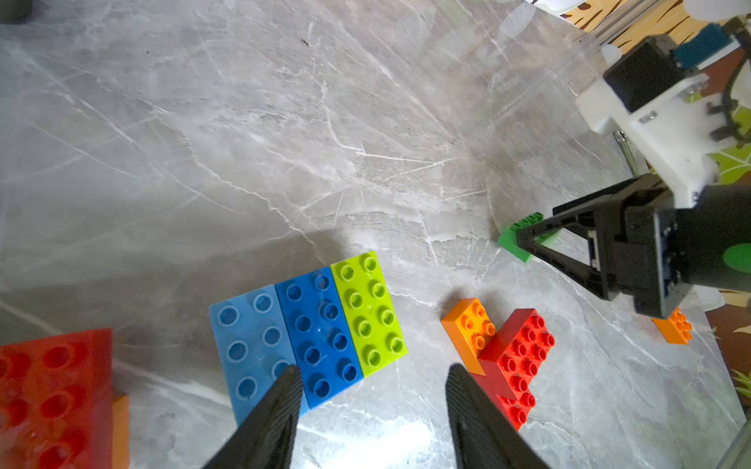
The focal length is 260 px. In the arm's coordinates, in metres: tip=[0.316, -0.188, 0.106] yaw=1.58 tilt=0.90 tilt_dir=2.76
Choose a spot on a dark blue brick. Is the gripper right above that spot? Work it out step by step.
Dark blue brick: at (320, 333)
Going straight down, the gripper lands at: (330, 363)
Offset right in the picture: about -0.006 m
Offset up in the picture: about 0.015 m
Picture right, in the arm's axes = (cos(yaw), sin(yaw)) = (cos(1.58), sin(1.58)) = (-0.009, 1.000)
Picture up, in the arm's axes = (-sin(yaw), cos(yaw)) = (-1.000, -0.009)
Move = offset right * picture right + offset up * picture up = -0.006 * (-0.009, 1.000) + 0.015 * (-1.000, -0.009) = (-0.015, -0.006) m
New position = tip + move = (0.316, -0.188) + (-0.015, -0.006) = (0.301, -0.194) m
Length of the move = sqrt((-0.015)^2 + (-0.006)^2) = 0.016 m
Lined up (within 0.02 m)? 0.016 < 0.02, so yes
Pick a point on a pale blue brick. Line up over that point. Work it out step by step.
Pale blue brick: at (247, 336)
Going straight down, the gripper lands at: (330, 363)
Offset right in the picture: about -0.043 m
Offset up in the picture: about 0.013 m
Picture right, in the arm's axes = (cos(yaw), sin(yaw)) = (cos(1.58), sin(1.58)) = (-0.009, 1.000)
Picture up, in the arm's axes = (-sin(yaw), cos(yaw)) = (-1.000, -0.009)
Move = offset right * picture right + offset up * picture up = -0.043 * (-0.009, 1.000) + 0.013 * (-1.000, -0.009) = (-0.013, -0.043) m
New position = tip + move = (0.316, -0.188) + (-0.013, -0.043) = (0.303, -0.231) m
Length of the move = sqrt((-0.013)^2 + (-0.043)^2) = 0.045 m
Lined up before moving (within 0.02 m)? 0.045 >= 0.02, so no
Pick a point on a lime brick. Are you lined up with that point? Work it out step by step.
Lime brick: at (371, 312)
Going straight down, the gripper lands at: (330, 363)
Offset right in the picture: about 0.024 m
Offset up in the picture: about 0.026 m
Picture right, in the arm's axes = (cos(yaw), sin(yaw)) = (cos(1.58), sin(1.58)) = (-0.009, 1.000)
Picture up, in the arm's axes = (-sin(yaw), cos(yaw)) = (-1.000, -0.009)
Move = offset right * picture right + offset up * picture up = 0.024 * (-0.009, 1.000) + 0.026 * (-1.000, -0.009) = (-0.026, 0.024) m
New position = tip + move = (0.316, -0.188) + (-0.026, 0.024) = (0.290, -0.164) m
Length of the move = sqrt((-0.026)^2 + 0.024^2) = 0.035 m
Lined up (within 0.02 m)? 0.035 >= 0.02, so no
